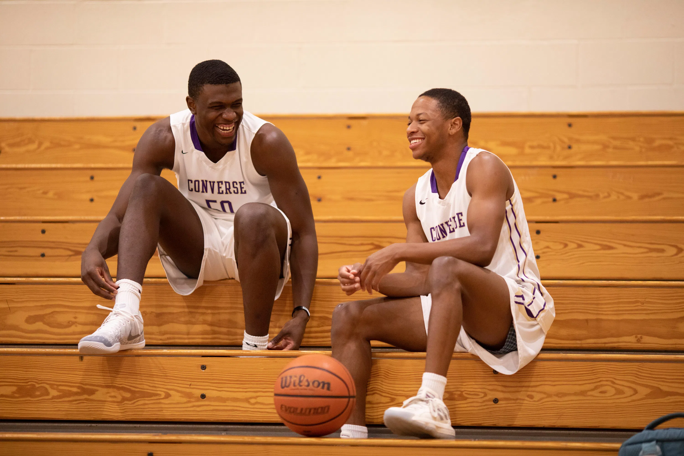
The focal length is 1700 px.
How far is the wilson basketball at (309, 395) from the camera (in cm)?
539.4
